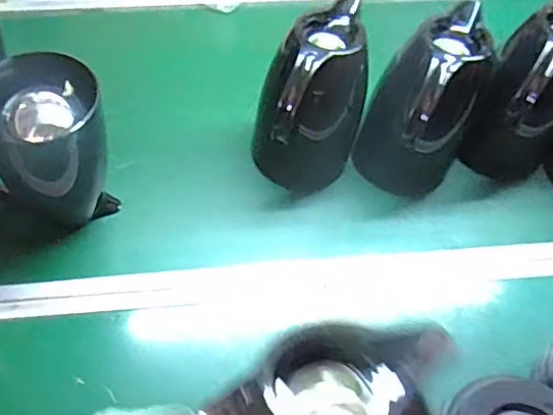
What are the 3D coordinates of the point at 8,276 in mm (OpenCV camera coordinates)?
(-355, 92, 718)

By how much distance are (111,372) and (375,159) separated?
425mm

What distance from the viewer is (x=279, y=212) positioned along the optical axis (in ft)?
2.528

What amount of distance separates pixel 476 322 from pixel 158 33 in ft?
2.221

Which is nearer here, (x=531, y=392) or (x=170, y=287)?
(x=531, y=392)

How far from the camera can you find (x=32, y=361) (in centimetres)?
59.4

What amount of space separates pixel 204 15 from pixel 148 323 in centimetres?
58.5

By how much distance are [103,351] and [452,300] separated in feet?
1.396

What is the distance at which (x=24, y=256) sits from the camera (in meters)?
0.715

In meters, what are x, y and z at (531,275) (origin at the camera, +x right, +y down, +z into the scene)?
(0.314, 0.088, 0.774)

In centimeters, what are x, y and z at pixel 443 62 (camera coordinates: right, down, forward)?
(16.9, -15.0, 64.3)

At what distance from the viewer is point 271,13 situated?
39.97 inches

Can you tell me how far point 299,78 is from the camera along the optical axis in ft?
2.024

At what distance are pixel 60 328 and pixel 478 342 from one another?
0.473 metres

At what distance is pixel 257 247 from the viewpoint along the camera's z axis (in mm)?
770

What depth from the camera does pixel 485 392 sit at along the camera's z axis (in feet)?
1.651

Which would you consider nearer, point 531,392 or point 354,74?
point 531,392

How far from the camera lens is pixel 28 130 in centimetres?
56.9

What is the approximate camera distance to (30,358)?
0.594m

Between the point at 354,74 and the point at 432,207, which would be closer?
the point at 354,74

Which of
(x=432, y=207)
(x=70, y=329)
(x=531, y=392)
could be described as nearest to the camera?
(x=531, y=392)

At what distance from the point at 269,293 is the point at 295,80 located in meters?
0.237

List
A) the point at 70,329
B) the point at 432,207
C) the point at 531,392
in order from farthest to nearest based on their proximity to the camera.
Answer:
the point at 432,207, the point at 70,329, the point at 531,392
